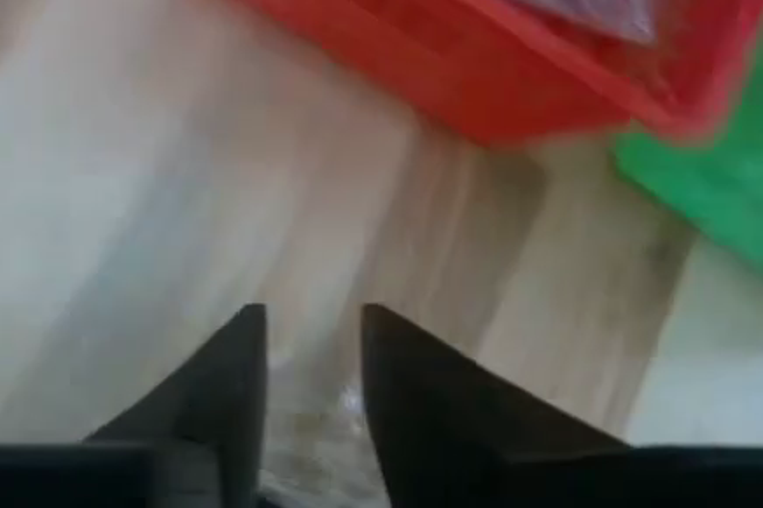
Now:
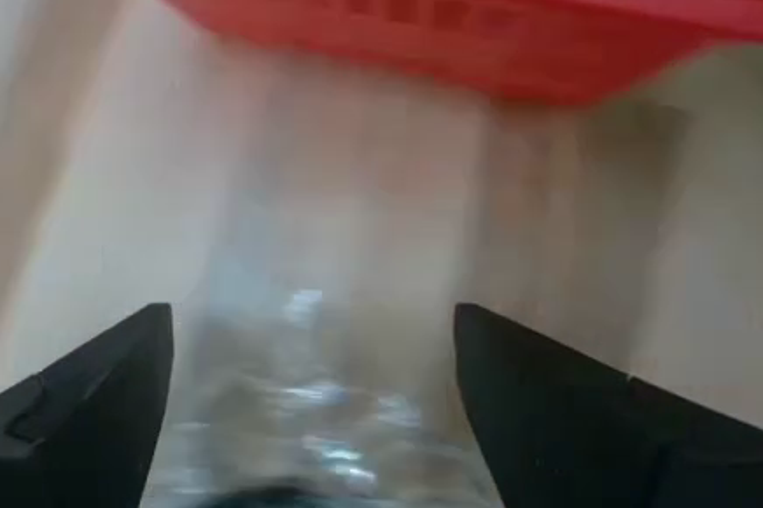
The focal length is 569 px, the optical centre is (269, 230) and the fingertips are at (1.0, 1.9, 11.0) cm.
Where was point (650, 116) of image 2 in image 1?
[526, 171]
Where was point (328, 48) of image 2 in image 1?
[303, 24]
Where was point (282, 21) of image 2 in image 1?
out of view
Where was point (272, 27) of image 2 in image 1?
out of view
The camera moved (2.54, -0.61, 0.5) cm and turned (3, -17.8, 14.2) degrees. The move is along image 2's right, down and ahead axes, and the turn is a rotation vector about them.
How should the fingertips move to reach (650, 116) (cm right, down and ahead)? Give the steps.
Same point in image 1: (526, 171)
Lens distortion: small
With the camera's turn undone = (526, 171) rotated by (-3, 17.8, -14.2) degrees = (752, 92)
Disparity in x = 752 − 650 = 102 px
Pixels from centre = 752 − 269 = 483 px
Depth = (focal length × move right − pixels from centre × move ahead) / disparity = (569 × 2.54 − 483 × 0.5) / 102 = (1445.26 − 241.5) / 102 = 1203.76 / 102 = 11.8 cm
Right of the camera = (x − centre x) × depth / focal length = (650 − 269) × 11.8 / 569 = 7.9 cm
Down from the camera = (y − centre y) × depth / focal length = (116 − 230) × 11.8 / 569 = -2.4 cm
From the fingertips = (right, down, depth) − fingertips = (7.9, -2.4, 11.8) − (1.0, 1.9, 11.0) = (6.9, -4.3, 0.8) cm
Between the fingers? no
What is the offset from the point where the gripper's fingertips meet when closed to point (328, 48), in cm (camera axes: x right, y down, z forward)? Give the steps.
Same point in image 1: (303, 24)
Lens distortion: small
With the camera's turn undone = (303, 24) rotated by (-3, 17.8, -14.2) degrees = (434, 22)
Disparity in x = 434 − 328 = 106 px
Pixels from centre = 434 − 269 = 165 px
Depth = (focal length × move right − pixels from centre × move ahead) / disparity = (569 × 2.54 − 165 × 0.5) / 106 = (1445.26 − 82.5) / 106 = 1362.76 / 106 = 12.9 cm
Right of the camera = (x − centre x) × depth / focal length = (328 − 269) × 12.9 / 569 = 1.3 cm
Down from the camera = (y − centre y) × depth / focal length = (48 − 230) × 12.9 / 569 = -4.1 cm
From the fingertips = (right, down, depth) − fingertips = (1.3, -4.1, 12.9) − (1.0, 1.9, 11.0) = (0.3, -6.0, 1.9) cm
Between the fingers? no
